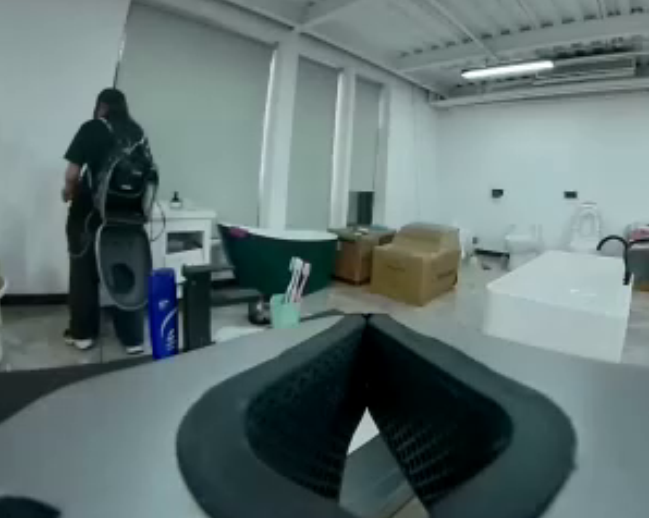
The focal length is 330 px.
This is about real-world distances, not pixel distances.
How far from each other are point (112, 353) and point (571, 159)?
5380 mm

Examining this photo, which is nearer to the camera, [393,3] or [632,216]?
[393,3]

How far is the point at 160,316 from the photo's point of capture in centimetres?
57.8

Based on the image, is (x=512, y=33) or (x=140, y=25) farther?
(x=512, y=33)

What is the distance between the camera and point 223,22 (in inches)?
100.89

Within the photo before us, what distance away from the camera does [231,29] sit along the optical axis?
105.21 inches

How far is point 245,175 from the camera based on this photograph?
3.265 meters

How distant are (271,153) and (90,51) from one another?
1.900 m

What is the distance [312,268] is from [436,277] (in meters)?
1.184

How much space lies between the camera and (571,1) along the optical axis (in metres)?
1.870

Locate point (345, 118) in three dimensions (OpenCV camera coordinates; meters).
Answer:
(0.237, -1.724, 3.817)

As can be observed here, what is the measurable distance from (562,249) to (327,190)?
3.439 meters

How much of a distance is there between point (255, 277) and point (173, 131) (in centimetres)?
147.7

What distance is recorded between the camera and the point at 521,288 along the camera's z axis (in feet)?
5.605

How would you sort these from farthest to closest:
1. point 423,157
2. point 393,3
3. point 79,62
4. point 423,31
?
point 423,157, point 423,31, point 393,3, point 79,62

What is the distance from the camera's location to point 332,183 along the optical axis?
4.009 meters

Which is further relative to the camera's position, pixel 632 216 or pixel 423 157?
pixel 423 157

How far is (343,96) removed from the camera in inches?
147.54

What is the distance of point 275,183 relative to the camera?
3.343 meters

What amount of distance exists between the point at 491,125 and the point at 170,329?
17.239 feet

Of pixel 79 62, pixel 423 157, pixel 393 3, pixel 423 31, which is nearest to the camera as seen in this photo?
pixel 79 62

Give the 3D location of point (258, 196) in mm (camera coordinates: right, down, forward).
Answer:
(-703, -627, 3425)

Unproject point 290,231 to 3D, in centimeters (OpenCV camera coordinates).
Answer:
(-34.8, -27.1, 343.5)
